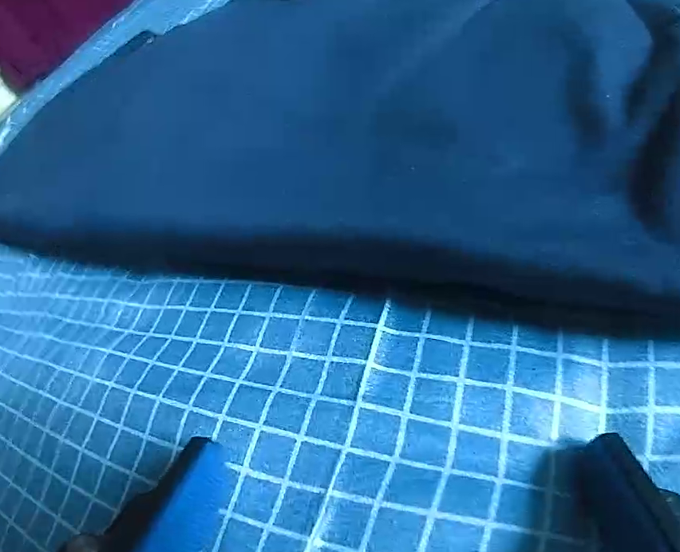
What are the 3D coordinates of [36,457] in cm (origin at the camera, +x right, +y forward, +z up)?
(-13.2, 16.9, -7.3)

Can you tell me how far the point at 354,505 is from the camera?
11.9 centimetres

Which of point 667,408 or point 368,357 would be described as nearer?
point 667,408

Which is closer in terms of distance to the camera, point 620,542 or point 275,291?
point 620,542

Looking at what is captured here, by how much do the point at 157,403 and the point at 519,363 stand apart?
0.12 m

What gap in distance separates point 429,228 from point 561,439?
0.226 feet

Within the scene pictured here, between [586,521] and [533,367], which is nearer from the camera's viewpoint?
[586,521]

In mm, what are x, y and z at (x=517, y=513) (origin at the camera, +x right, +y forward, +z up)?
(42, 103, -58)

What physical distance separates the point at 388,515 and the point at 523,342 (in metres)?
0.06

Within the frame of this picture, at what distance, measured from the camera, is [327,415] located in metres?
0.14

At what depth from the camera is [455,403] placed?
12.6 cm

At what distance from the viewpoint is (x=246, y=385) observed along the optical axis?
0.15 meters

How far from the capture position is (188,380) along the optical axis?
0.16m

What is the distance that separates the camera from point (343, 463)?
0.13 meters

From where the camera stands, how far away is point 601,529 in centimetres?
8.9

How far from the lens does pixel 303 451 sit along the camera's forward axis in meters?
0.13

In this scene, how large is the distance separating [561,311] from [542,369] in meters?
0.02
